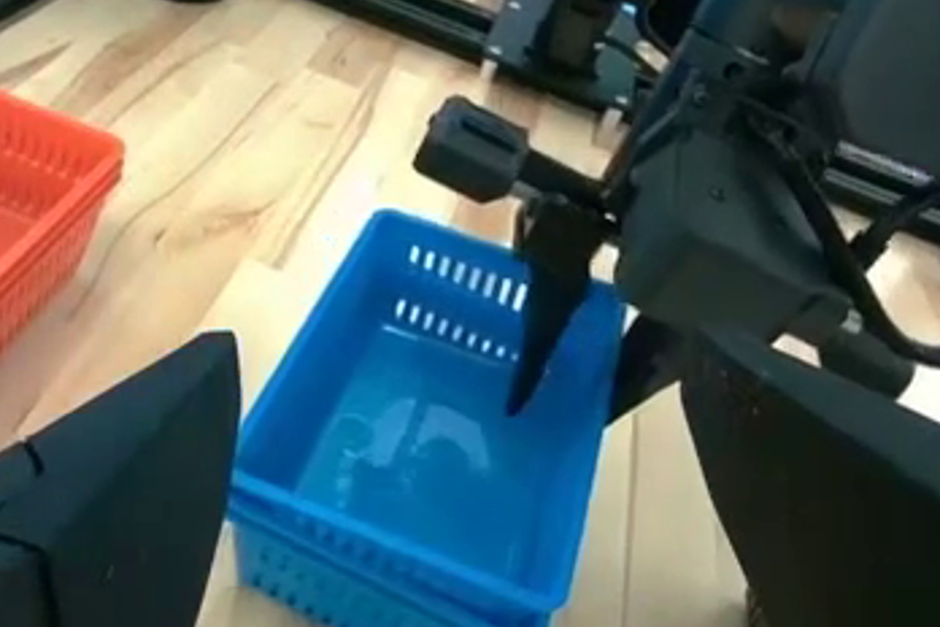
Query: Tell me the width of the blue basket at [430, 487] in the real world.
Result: 4.7 in.
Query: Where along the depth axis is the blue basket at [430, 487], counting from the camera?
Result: 14.3 in.
